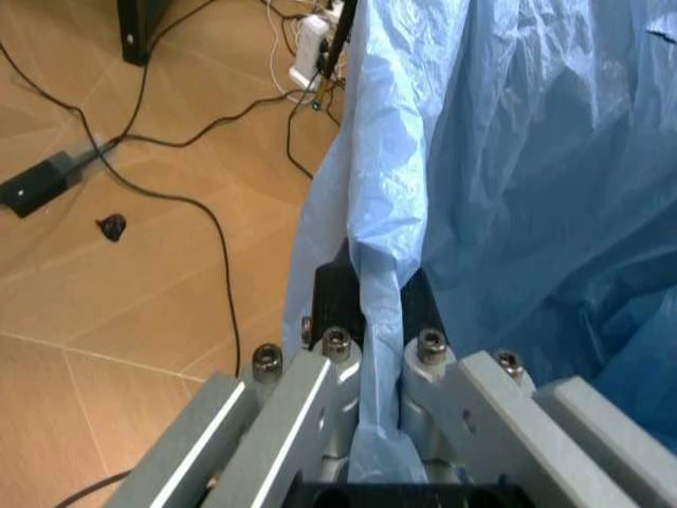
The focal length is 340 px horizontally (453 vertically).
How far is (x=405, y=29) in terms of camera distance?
0.414ft

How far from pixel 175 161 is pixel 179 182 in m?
0.056

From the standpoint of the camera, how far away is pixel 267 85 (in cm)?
113.5

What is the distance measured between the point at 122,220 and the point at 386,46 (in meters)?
0.779

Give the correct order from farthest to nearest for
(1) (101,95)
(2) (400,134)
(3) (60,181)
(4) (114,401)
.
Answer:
(1) (101,95), (3) (60,181), (4) (114,401), (2) (400,134)

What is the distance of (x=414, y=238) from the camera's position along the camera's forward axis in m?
0.106

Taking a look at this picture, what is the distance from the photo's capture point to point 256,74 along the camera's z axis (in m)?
1.146

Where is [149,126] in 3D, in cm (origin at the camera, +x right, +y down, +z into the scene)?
(-49.2, -25.5, 88.4)

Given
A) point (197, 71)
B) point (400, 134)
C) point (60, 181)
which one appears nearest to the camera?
point (400, 134)

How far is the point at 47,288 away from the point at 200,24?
2.811ft

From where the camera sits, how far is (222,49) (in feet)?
3.784

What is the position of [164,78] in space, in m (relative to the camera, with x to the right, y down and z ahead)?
(-0.508, -0.390, 0.990)

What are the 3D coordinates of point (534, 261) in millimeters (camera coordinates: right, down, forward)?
(116, 2, 203)

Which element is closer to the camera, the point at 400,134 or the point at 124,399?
the point at 400,134

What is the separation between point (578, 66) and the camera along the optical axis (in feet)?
0.553

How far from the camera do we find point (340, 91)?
127.1cm

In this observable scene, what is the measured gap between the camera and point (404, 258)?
10.3 centimetres

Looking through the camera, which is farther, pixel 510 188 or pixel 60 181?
pixel 60 181

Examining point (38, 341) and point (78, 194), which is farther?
point (78, 194)

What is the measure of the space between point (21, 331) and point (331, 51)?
0.903 meters

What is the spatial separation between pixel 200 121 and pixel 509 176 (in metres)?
0.938

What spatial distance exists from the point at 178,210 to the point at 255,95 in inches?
17.27

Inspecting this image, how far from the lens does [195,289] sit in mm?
714
